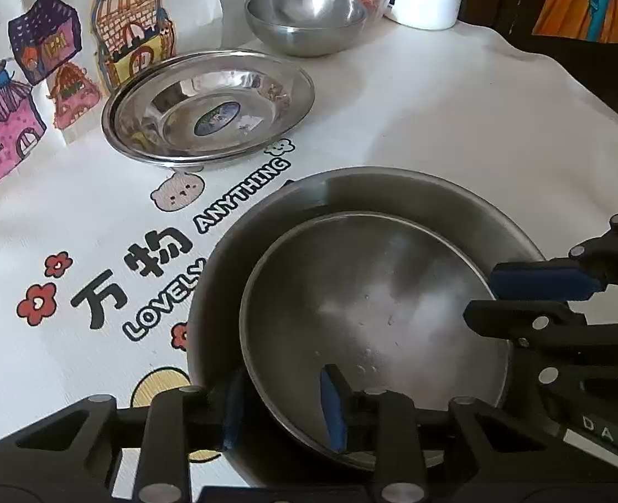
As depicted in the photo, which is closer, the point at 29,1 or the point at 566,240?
the point at 29,1

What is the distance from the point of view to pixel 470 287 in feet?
0.638

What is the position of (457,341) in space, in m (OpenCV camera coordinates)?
(0.073, 0.043, 0.190)

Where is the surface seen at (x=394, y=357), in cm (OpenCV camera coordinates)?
(4.2, 5.1, 19.3)

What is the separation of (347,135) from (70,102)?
241 mm

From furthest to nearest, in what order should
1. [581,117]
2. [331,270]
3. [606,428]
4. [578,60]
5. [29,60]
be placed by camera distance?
[578,60] > [581,117] > [29,60] > [331,270] > [606,428]

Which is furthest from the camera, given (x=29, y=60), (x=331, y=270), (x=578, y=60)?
(x=578, y=60)

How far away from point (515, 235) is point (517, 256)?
0.034 feet

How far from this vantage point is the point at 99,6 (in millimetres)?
269

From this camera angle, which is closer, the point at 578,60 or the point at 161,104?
the point at 161,104

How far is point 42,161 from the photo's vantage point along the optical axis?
0.304m

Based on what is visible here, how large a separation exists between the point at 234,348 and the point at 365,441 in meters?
0.070

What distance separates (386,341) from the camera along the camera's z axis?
0.641 feet

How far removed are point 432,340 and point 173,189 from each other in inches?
8.16

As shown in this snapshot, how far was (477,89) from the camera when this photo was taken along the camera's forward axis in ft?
1.309

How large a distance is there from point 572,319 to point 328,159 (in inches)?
8.91

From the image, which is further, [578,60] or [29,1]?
[578,60]

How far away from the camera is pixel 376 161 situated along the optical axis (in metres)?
0.319

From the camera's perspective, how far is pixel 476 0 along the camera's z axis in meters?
0.548

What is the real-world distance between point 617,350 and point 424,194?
0.390ft

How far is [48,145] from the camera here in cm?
30.5

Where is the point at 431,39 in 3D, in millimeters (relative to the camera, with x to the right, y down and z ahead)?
(159, -270, 462)

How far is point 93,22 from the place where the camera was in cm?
27.4
